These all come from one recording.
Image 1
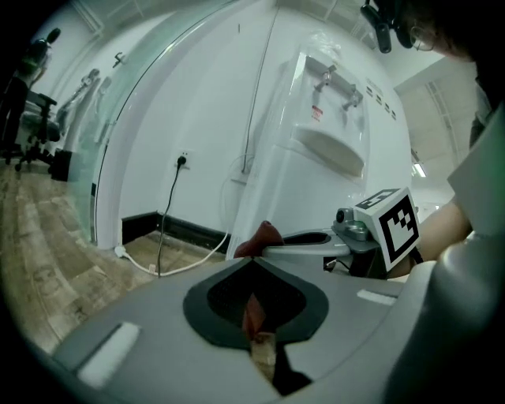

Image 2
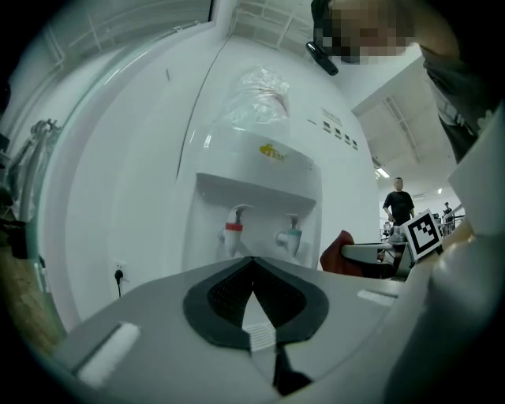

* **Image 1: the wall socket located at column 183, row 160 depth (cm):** 48.9
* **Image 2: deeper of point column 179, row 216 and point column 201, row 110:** point column 201, row 110
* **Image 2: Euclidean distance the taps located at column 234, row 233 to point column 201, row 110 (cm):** 63.7
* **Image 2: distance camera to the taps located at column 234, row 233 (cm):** 14.9
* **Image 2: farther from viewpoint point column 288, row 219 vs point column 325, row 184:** point column 325, row 184
